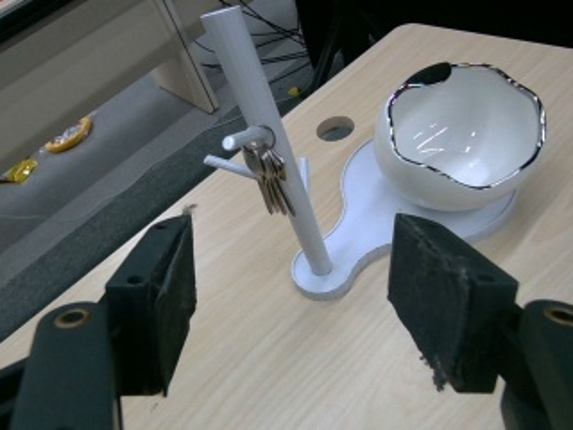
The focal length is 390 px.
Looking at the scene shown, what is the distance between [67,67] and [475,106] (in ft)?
4.342

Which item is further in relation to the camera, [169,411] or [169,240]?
[169,411]

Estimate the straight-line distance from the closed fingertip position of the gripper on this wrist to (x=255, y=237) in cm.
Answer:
31.8

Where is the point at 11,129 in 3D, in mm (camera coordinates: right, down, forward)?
(-929, -288, 1242)

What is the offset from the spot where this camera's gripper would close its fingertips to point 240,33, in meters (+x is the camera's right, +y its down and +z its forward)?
(-0.027, -0.101, 0.087)

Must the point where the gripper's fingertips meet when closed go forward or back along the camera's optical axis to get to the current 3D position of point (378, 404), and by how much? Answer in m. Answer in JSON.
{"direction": "forward", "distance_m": 0.183}

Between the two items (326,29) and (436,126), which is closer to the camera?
(436,126)

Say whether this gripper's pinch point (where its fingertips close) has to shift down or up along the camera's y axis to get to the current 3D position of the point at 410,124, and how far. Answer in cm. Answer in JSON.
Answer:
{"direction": "up", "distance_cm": 9.1}

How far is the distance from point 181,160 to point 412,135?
130.4 centimetres

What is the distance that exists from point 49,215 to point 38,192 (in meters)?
0.214

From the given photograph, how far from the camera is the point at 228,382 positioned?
0.335 meters

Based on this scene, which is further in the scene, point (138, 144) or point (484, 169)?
point (138, 144)

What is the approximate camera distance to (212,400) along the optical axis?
32.8 cm

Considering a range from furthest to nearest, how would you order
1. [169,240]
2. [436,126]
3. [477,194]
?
1. [436,126]
2. [477,194]
3. [169,240]

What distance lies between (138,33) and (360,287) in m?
1.326

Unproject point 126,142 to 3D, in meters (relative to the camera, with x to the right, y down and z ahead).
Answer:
(-0.745, -0.337, 1.751)

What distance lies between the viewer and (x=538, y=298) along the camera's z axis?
0.313 metres

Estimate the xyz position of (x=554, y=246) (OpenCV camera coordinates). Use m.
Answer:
(0.223, 0.026, 0.337)

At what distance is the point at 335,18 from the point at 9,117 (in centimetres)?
109.6

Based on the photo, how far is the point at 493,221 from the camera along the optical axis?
0.350 m

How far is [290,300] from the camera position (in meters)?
0.369

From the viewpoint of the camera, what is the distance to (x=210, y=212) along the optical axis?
0.470m

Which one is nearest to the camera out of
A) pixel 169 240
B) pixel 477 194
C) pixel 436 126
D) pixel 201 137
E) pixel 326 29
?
pixel 169 240

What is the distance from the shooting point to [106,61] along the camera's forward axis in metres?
1.305

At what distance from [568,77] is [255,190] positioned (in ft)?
1.205

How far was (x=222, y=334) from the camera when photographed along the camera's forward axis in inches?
14.36

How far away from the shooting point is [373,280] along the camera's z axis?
14.14 inches
